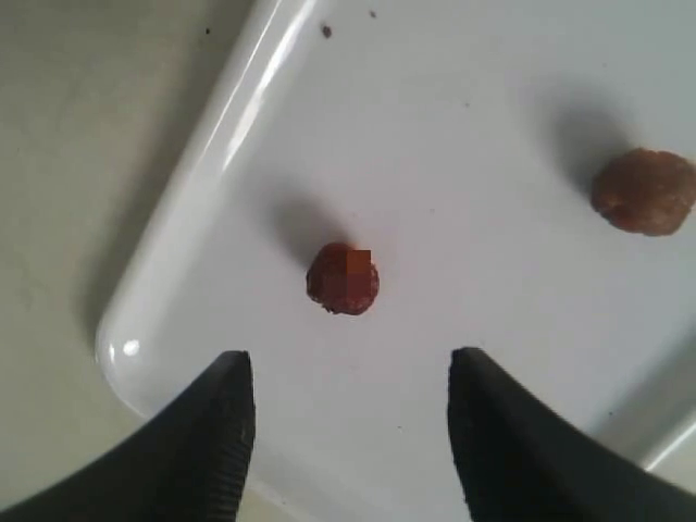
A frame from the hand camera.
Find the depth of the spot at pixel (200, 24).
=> Roughly 180 mm.
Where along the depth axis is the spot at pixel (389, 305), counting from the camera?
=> Roughly 196 mm.
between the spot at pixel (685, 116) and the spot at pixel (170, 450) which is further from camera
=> The spot at pixel (685, 116).
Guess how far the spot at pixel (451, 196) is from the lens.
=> Roughly 180 mm.
